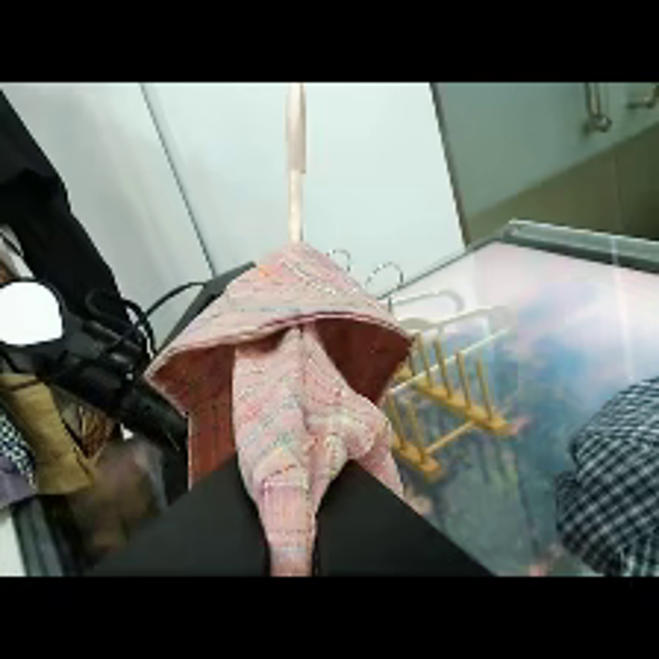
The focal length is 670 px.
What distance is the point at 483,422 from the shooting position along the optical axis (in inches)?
33.99

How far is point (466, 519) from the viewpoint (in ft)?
2.36

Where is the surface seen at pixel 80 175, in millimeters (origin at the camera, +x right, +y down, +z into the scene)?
(-318, -296, 1047)

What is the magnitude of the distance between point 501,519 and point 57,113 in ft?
2.75

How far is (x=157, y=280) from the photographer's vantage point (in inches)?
44.90

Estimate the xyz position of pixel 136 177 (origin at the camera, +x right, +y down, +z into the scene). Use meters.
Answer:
(-0.237, -0.299, 1.071)

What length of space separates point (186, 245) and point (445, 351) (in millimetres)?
461

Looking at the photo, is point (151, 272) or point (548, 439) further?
point (151, 272)

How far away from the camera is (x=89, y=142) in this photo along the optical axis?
1034 mm

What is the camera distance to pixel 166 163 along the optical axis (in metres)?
1.07

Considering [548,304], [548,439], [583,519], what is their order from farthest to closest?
[548,304]
[548,439]
[583,519]

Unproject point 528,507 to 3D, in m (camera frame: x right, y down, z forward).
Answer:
(0.254, 0.149, 0.709)

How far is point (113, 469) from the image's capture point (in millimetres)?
1064

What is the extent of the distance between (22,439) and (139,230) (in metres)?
0.38

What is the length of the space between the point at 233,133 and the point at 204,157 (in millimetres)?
61

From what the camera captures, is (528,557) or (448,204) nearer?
(528,557)

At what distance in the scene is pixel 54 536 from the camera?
0.95 meters

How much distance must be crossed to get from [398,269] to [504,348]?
0.37 metres

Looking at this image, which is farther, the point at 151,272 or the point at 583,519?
the point at 151,272

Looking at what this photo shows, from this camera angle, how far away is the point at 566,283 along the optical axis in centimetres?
114.8

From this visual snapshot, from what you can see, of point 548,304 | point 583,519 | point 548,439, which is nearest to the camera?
point 583,519

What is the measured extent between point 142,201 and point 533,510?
0.75 m

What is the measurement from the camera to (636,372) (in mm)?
865
